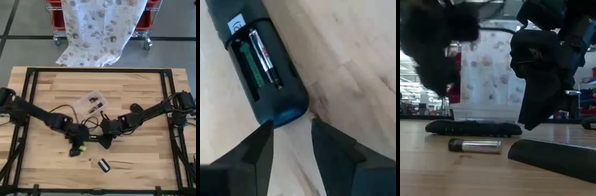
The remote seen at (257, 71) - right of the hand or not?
No
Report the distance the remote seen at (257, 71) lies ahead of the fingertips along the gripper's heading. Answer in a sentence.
The axial distance from the jaws to the remote seen at (257, 71) is 0.020 metres.
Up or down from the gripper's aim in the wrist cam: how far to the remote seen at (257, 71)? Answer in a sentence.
To bring the jaws onto the remote seen at (257, 71) vertically in the wrist view, the gripper should travel 0.031 metres up.
